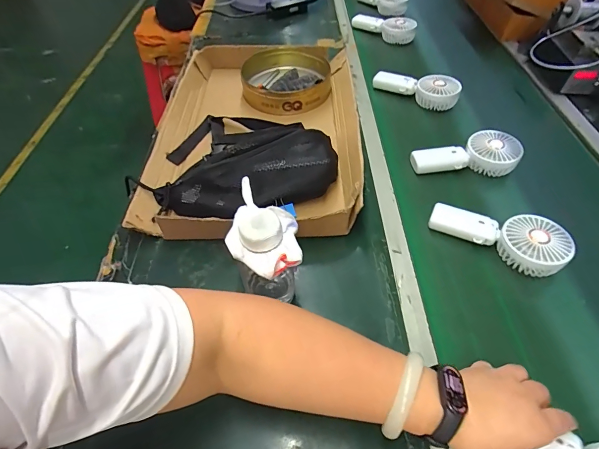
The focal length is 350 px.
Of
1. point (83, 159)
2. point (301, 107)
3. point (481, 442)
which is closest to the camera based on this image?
point (481, 442)

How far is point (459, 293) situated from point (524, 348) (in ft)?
0.329

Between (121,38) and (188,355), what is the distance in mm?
2478

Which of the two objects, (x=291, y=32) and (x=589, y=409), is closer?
(x=589, y=409)

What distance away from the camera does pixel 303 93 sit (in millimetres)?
679

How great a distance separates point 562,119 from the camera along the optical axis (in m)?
0.722

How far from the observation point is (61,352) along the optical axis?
0.626 ft

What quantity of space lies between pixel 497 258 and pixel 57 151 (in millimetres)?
1881

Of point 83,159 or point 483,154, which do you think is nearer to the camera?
point 483,154

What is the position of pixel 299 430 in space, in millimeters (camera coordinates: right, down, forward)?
(0, 213, 358)

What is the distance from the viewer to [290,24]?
1.003m

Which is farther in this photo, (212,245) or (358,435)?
(212,245)

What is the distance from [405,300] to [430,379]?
6.38 inches

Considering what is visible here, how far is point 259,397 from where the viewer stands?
30.0cm

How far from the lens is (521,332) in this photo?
17.64 inches

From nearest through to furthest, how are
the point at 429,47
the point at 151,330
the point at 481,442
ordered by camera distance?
1. the point at 151,330
2. the point at 481,442
3. the point at 429,47

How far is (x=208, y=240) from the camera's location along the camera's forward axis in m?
0.515

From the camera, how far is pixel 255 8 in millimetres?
991

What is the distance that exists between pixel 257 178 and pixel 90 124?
5.341 ft

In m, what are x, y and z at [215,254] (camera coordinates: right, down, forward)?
(-0.120, 0.043, 0.500)

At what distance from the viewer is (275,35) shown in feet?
3.216

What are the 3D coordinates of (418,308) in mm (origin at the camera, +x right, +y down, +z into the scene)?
(155, 109, 453)

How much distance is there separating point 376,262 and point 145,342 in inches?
13.07
